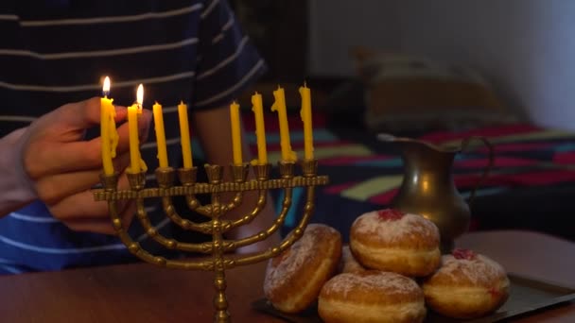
width (the brass pitcher seen at (x=435, y=185)) - 0.13 m
camera proximity the brass pitcher seen at (x=435, y=185) vs the pillow seen at (x=426, y=95) - the brass pitcher
the lit candle seen at (x=108, y=129) span - 0.09 m
